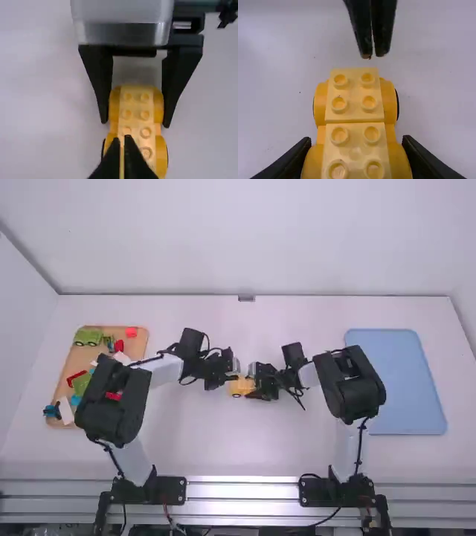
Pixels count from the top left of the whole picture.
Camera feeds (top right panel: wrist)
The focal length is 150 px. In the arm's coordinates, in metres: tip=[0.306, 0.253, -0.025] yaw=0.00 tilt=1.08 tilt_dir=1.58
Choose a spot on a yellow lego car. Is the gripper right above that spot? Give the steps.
Yellow lego car: pixel (353, 95)
Spot straight below the gripper: (358, 144)
Offset right in the image: about -0.003 m
Offset up in the image: about 0.022 m
Image right, in the arm's axes = (cos(yaw), sin(yaw)) = (cos(0.00), sin(0.00)) = (1.000, 0.000)
Image up, in the arm's axes = (-sin(yaw), cos(yaw)) = (0.000, 1.000)
Move = offset right * image right + offset up * image up = -0.003 * (1.000, 0.000) + 0.022 * (0.000, 1.000) = (-0.003, 0.022) m
New position = tip + move = (0.306, 0.253) + (-0.003, 0.022) = (0.303, 0.275) m
Length of the move = sqrt((-0.003)^2 + 0.022^2) = 0.022 m
Lined up (within 0.02 m)? 0.022 >= 0.02, so no
